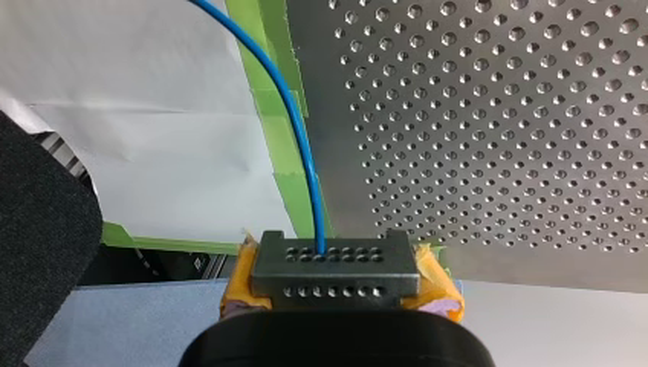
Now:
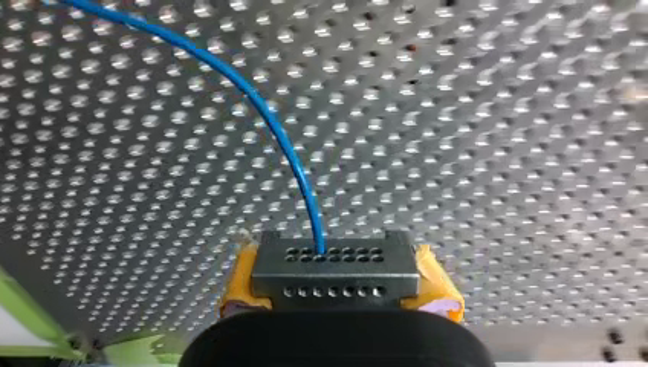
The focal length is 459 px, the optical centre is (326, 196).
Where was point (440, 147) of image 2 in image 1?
out of view
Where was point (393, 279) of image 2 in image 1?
moved
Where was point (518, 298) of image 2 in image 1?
out of view
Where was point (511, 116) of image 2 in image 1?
out of view
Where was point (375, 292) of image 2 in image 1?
moved
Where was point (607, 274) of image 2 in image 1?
out of view
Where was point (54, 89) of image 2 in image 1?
out of view
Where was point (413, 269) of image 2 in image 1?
on the gripper
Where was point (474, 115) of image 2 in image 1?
out of view
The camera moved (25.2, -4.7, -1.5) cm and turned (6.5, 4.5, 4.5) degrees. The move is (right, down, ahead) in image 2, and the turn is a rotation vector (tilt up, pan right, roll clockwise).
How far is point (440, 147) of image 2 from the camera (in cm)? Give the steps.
In image 1: out of view, so can't triangulate
Depth ≈ 27.8 cm
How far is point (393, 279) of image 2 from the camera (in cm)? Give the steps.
In image 1: it moved, so can't triangulate
Depth ≈ 11.1 cm
